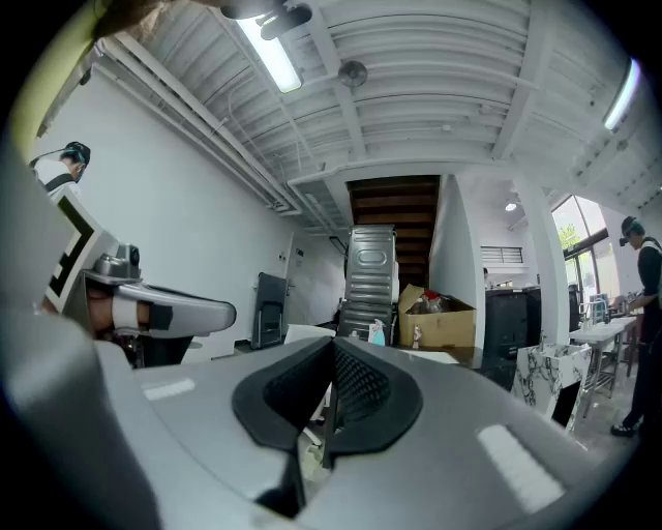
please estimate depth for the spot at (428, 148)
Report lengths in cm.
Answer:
135.2 centimetres
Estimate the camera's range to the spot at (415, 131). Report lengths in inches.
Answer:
49.5 inches
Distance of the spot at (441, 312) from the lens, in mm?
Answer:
1216 millimetres
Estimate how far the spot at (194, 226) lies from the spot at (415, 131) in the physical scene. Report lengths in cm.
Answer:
261.2 centimetres
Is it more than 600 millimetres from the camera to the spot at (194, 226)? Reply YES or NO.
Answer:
YES
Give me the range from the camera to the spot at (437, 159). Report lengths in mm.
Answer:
1309 millimetres
